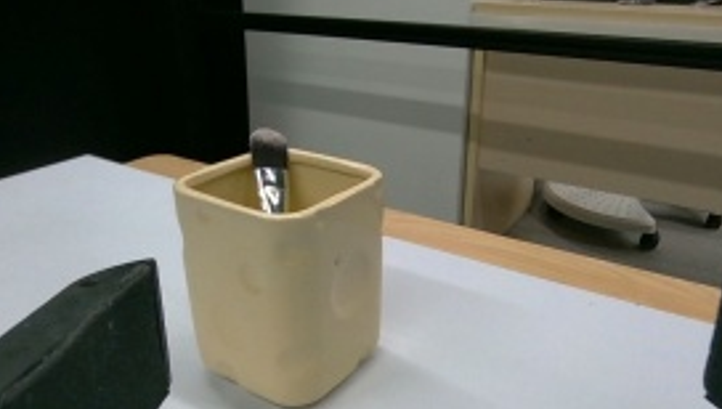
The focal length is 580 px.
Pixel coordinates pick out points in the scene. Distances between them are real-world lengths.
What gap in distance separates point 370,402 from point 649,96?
1225 mm

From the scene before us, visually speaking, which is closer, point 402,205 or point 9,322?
point 9,322

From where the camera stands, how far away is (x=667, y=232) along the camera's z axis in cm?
192.2

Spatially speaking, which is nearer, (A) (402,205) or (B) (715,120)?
(B) (715,120)

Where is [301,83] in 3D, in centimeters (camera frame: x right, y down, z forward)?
(-17.9, -36.3, 178.7)

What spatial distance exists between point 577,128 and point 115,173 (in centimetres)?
111.1

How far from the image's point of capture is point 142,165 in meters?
0.714

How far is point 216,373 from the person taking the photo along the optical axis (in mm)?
314

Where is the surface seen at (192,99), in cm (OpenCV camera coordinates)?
(-43.7, -27.1, 154.0)

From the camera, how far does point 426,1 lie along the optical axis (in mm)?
1445

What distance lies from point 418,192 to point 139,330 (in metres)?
1.622

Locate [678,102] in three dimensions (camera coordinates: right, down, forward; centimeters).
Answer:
(69.4, -22.3, 124.6)

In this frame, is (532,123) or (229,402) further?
(532,123)

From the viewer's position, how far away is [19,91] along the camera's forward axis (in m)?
1.192

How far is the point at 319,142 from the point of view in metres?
1.824

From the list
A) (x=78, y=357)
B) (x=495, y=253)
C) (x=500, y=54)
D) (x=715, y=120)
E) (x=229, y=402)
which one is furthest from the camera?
(x=500, y=54)

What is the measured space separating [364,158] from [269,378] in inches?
58.77

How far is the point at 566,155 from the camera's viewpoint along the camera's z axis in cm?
143.3

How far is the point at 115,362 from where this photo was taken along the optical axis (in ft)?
0.233

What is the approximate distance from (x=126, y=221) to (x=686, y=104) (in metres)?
1.189

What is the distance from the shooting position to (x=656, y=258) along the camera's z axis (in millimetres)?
1757

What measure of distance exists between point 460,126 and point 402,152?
0.202 m

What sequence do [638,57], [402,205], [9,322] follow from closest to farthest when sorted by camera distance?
[9,322] < [638,57] < [402,205]
